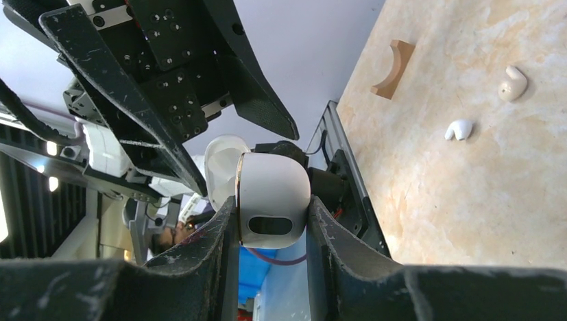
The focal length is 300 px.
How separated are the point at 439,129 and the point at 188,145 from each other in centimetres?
61.4

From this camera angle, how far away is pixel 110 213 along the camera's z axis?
4.021 metres

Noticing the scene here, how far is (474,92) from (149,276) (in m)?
0.304

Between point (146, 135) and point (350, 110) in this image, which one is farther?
point (350, 110)

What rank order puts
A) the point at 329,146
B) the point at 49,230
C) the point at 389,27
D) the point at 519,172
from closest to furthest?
the point at 519,172 < the point at 389,27 < the point at 329,146 < the point at 49,230

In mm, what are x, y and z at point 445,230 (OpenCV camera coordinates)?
(139, 60, 252)

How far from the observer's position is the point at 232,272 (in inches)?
4.05

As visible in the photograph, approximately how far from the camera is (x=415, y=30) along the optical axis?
0.403 metres

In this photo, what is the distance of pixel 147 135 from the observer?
174mm

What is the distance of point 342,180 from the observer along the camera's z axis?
46.2cm

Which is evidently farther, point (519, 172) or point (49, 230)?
point (49, 230)

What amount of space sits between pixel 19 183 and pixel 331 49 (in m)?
3.391

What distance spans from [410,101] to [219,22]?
266 mm

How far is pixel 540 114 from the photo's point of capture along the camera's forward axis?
0.198 m

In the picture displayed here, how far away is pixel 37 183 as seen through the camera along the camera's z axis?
300.8 centimetres

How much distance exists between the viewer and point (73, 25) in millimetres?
153

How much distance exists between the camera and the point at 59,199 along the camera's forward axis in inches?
135.16

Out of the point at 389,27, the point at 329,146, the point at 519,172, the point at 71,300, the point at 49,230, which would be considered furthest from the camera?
the point at 49,230

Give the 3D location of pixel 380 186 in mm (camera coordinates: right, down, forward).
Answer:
(125, 34, 378)

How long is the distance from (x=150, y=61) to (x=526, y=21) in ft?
0.936

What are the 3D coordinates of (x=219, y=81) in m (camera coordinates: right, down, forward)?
(-0.049, -0.060, 0.226)

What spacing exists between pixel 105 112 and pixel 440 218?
273 mm

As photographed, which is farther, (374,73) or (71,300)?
(374,73)
